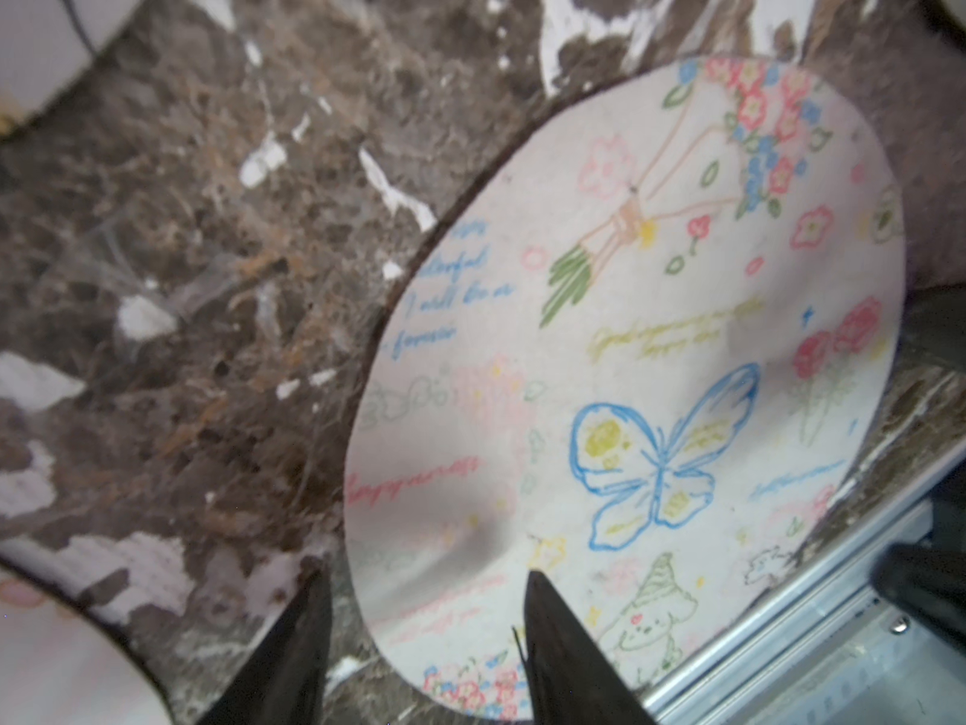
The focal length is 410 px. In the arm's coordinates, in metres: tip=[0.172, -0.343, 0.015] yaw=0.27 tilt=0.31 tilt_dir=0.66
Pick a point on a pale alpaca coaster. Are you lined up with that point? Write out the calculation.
Pale alpaca coaster: at (630, 371)
Spot straight below the gripper: (421, 565)
Offset right in the picture ≈ 0.053 m
Offset up in the picture ≈ 0.043 m
Picture right, in the arm's axes = (cos(yaw), sin(yaw)) = (cos(0.27), sin(0.27)) = (0.964, 0.267)
Picture up, in the arm's axes = (-sin(yaw), cos(yaw)) = (-0.267, 0.964)
Move = offset right * picture right + offset up * picture up = 0.053 * (0.964, 0.267) + 0.043 * (-0.267, 0.964) = (0.040, 0.056) m
Goal = tip + move = (0.172, -0.343) + (0.040, 0.056) = (0.212, -0.287) m
Length of the move = sqrt(0.040^2 + 0.056^2) = 0.069 m
Lined up (within 0.02 m)? 0.069 >= 0.02, so no
